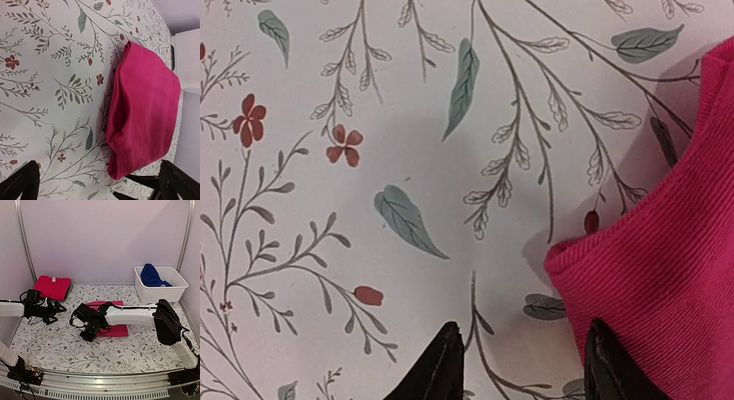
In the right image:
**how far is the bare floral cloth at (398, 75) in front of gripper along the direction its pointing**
5.0 centimetres in the pointing direction.

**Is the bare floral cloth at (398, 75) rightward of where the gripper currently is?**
no

